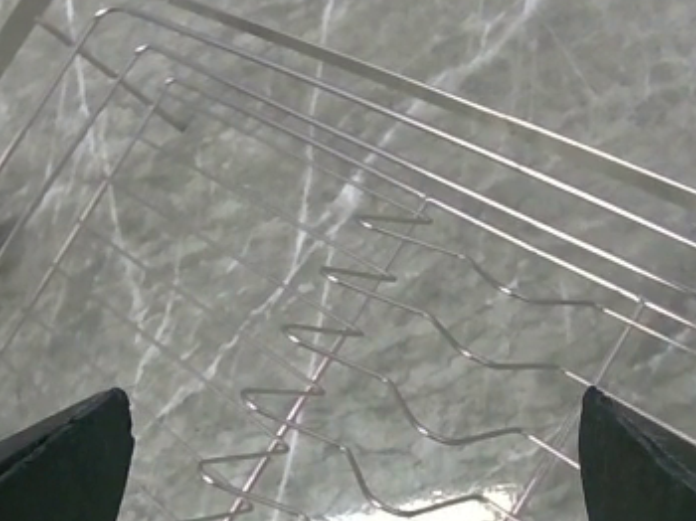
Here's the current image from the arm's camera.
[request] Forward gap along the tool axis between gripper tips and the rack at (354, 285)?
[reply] About 7.1 inches.
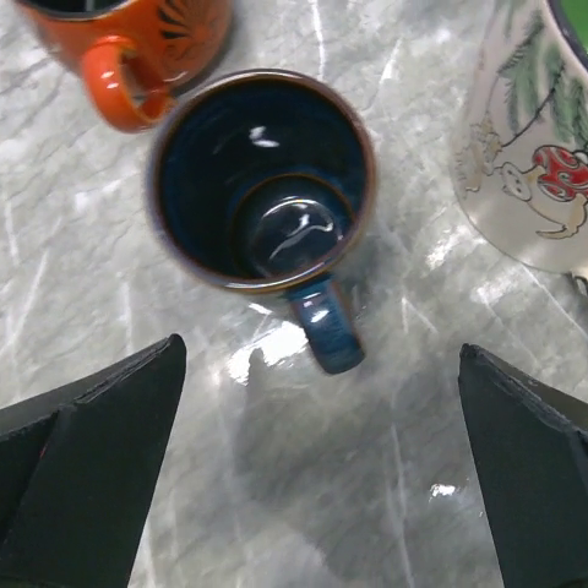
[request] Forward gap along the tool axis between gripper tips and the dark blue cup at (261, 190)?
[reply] About 2.7 inches.
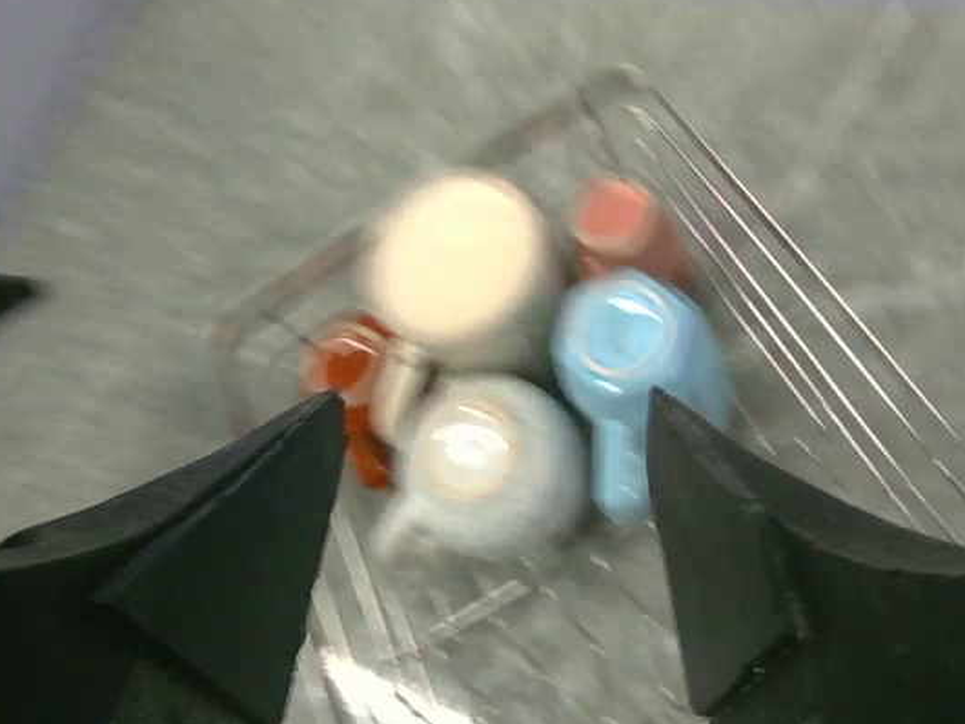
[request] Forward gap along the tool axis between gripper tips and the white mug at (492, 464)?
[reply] About 3.5 inches.
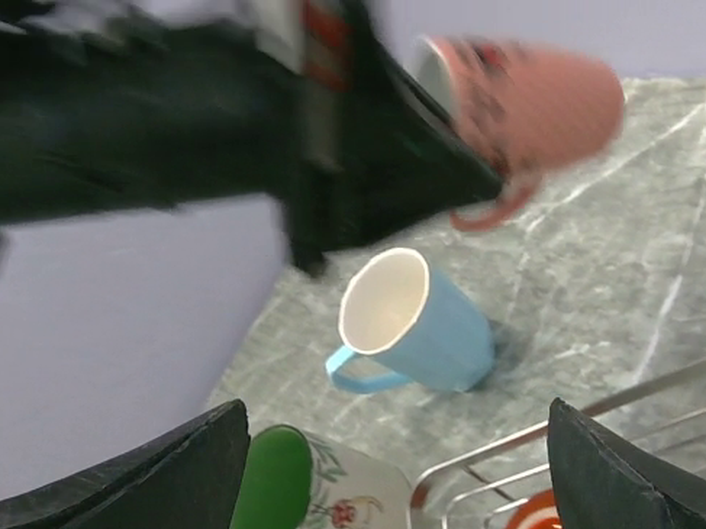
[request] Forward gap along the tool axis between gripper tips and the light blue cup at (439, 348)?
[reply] About 6.8 inches.
